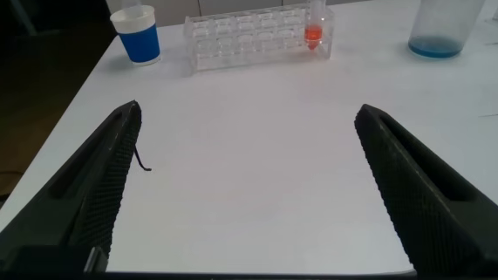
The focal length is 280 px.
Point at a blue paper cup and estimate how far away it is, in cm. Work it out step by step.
Pixel: (136, 30)
Edges: (133, 19), (142, 65)
Size in pixels = √((142 − 133)² + (65 − 19)²) = 47 px
Physical size ≈ 8.6 cm
Distance = focal length × physical size ÷ size in pixels = 280 × 8.6 ÷ 47 = 51.2 cm
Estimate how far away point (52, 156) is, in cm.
37.1
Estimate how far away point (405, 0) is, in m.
0.61
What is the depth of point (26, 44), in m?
2.94
